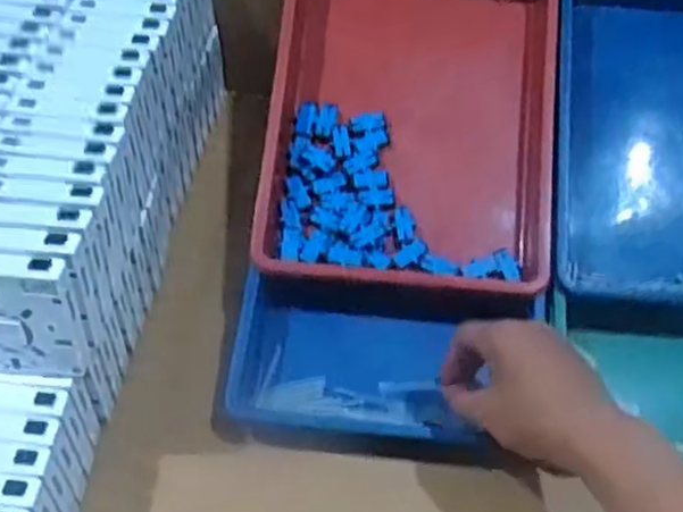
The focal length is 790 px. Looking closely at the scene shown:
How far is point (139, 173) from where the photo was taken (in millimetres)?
611

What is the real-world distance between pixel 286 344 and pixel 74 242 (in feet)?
0.635

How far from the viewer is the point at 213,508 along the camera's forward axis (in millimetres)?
569

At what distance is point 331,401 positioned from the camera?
2.011ft

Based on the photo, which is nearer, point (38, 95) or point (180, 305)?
point (38, 95)

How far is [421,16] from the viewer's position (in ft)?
2.366

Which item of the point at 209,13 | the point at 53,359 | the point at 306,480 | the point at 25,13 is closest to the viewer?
the point at 53,359

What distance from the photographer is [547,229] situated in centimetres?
63.2

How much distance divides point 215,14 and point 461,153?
0.959 ft

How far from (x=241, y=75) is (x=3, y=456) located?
473 mm

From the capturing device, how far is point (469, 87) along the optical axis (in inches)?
27.53

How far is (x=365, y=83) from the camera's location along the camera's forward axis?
708mm

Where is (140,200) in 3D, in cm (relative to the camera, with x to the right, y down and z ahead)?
(-15.4, -4.2, 62.0)

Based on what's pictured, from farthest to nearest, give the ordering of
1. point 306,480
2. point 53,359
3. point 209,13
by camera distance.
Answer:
point 209,13 > point 306,480 > point 53,359

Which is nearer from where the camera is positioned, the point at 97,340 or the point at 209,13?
the point at 97,340

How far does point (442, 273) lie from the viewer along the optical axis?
64.5cm

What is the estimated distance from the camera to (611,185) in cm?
67.4

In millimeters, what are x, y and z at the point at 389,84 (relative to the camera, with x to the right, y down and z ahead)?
(43, -151, 707)

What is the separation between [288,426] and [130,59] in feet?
0.993

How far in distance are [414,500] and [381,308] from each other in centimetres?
15.6

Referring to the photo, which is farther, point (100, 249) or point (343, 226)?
point (343, 226)

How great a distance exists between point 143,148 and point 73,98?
61 mm

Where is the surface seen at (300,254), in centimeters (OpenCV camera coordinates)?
(-3.3, -0.1, 64.3)
